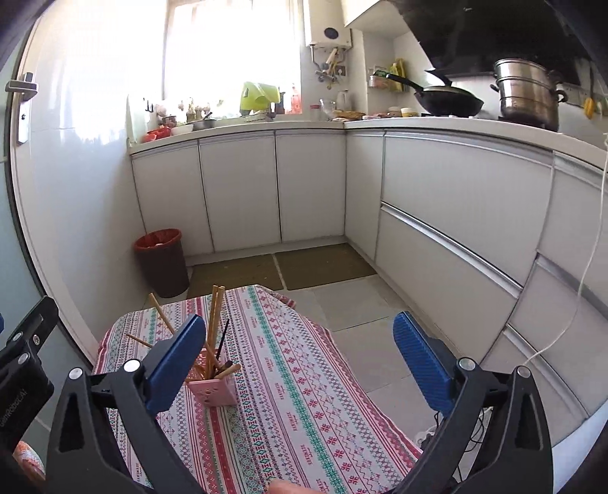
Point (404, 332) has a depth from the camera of 10 centimeters.
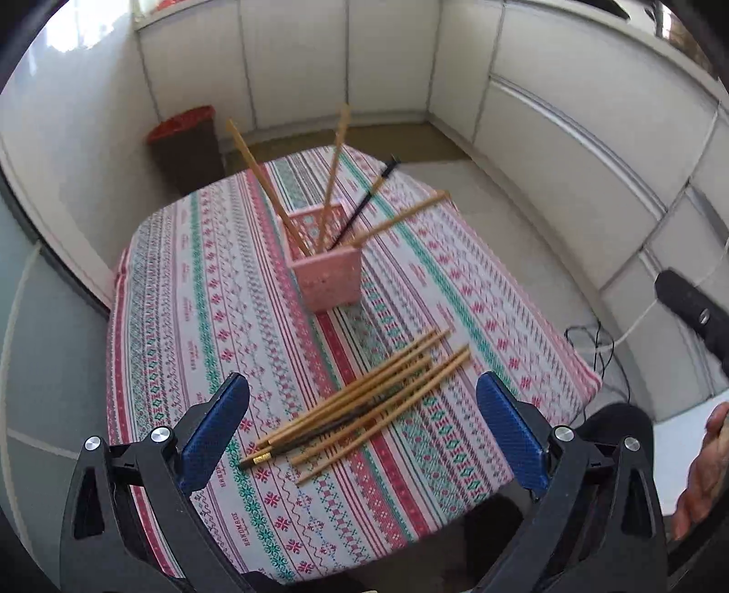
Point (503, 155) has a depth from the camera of 80 centimeters.
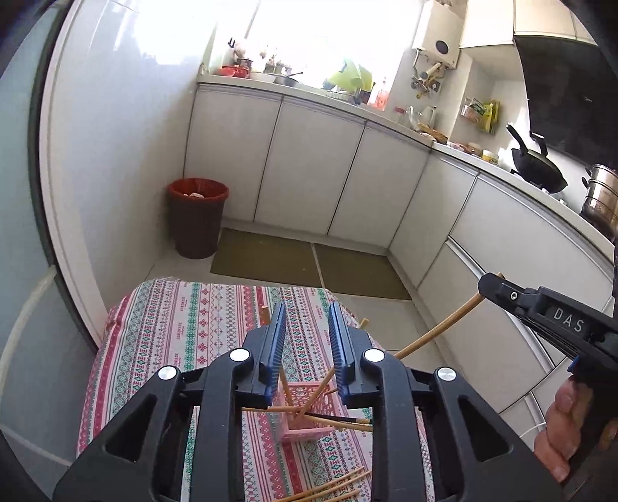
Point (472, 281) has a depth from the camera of 76 centimeters.
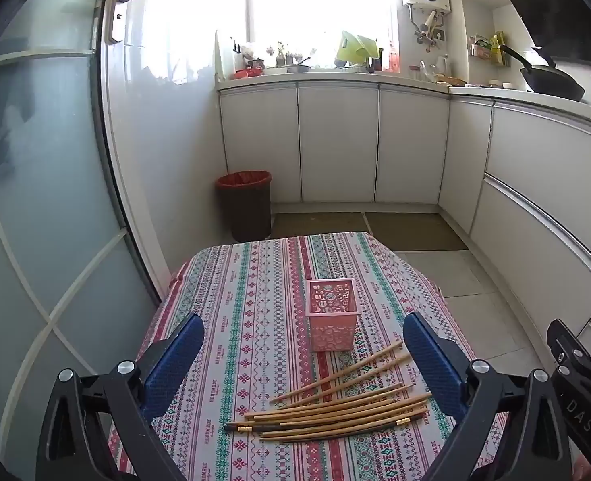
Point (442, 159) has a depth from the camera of 115 centimeters.
